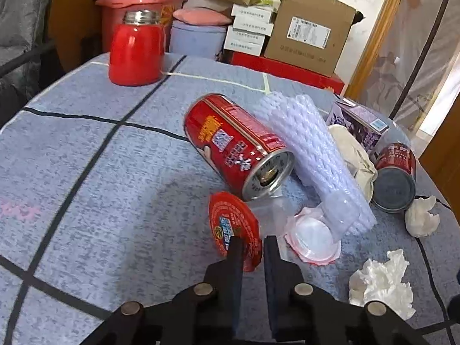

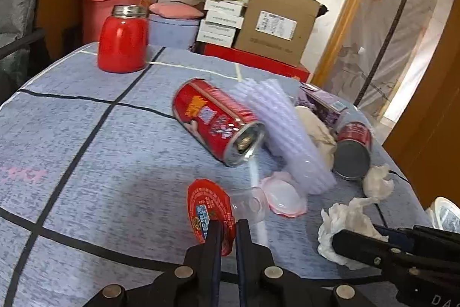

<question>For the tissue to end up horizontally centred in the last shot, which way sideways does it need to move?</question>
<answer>left</answer>
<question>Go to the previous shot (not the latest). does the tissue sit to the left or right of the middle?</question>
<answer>right</answer>
